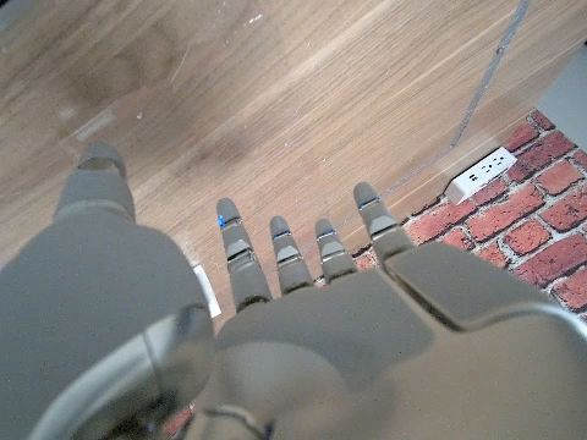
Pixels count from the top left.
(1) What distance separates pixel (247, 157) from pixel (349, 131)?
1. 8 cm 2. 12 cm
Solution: 2
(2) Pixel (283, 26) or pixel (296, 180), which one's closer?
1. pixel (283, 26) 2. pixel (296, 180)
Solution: 1
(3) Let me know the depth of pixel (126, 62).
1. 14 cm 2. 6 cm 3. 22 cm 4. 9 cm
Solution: 1
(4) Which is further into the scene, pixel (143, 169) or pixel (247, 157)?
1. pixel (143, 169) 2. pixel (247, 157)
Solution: 2
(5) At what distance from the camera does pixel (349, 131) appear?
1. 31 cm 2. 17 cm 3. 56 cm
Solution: 1
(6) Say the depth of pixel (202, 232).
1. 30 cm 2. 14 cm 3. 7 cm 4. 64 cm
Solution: 1
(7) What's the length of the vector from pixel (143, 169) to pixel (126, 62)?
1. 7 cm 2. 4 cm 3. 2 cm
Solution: 1
